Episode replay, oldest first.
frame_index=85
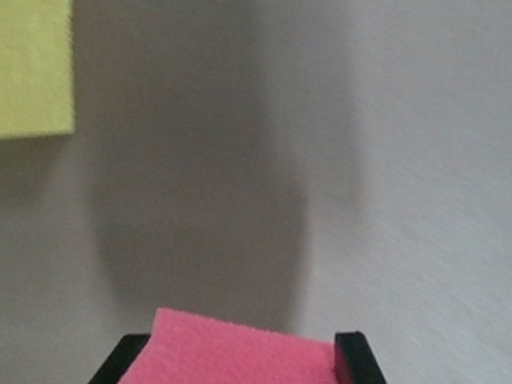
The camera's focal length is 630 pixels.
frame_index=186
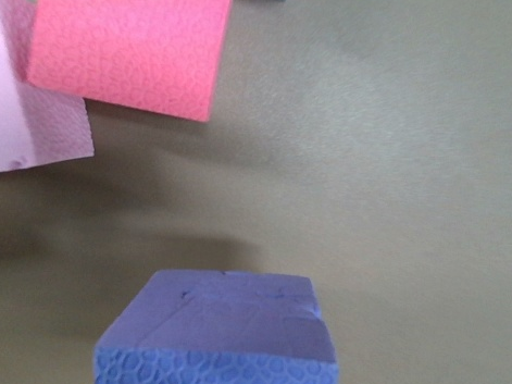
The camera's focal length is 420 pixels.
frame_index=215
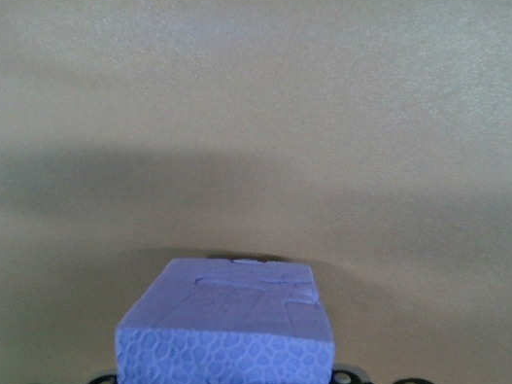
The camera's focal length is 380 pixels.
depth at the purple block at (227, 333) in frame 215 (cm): 10.2
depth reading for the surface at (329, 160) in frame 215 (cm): 16.9
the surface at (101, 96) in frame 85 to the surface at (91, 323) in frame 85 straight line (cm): 8.4
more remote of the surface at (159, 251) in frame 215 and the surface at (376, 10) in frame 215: surface at (159, 251) in frame 215
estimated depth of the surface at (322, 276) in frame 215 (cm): 17.9
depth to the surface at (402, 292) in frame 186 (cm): 21.6
